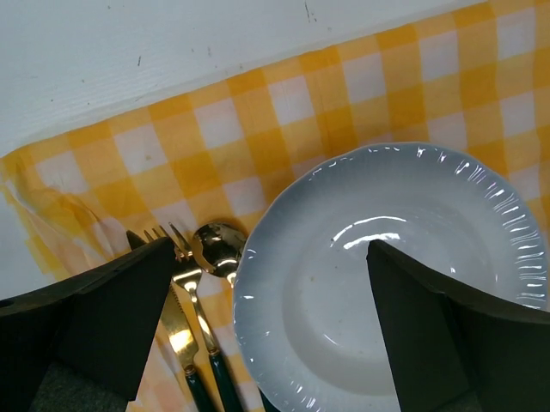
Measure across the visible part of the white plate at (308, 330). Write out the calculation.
Actual size ≈ 20.1 cm
Edge pixels: (247, 366), (507, 182)
Size in pixels = √((507 - 247)² + (366 - 182)²) = 319 px
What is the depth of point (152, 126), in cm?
20.1
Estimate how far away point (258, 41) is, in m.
0.222
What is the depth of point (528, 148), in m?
0.236
